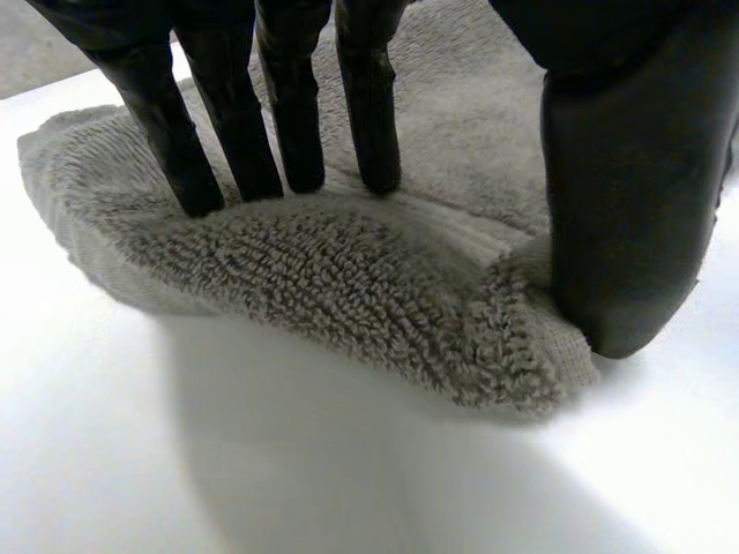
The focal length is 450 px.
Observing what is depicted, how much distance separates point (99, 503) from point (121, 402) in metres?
0.044

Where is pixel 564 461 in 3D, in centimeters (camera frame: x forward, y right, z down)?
(17.8, 7.7, 7.1)

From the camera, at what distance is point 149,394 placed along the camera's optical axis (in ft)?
0.684

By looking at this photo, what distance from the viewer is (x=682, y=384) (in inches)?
7.73

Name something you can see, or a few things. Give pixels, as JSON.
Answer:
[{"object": "towel", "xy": [348, 300]}]

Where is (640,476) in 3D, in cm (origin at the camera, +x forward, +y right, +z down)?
(17.3, 10.4, 7.5)

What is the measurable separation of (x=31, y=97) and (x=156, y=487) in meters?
0.524

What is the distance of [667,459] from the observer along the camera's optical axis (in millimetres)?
176

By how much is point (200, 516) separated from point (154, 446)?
3.9 cm

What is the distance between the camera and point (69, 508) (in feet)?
0.584

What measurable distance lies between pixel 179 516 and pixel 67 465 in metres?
0.057

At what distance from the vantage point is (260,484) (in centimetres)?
18.1

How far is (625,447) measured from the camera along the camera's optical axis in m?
0.180

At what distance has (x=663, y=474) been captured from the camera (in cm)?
17.3

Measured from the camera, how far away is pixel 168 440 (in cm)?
19.4
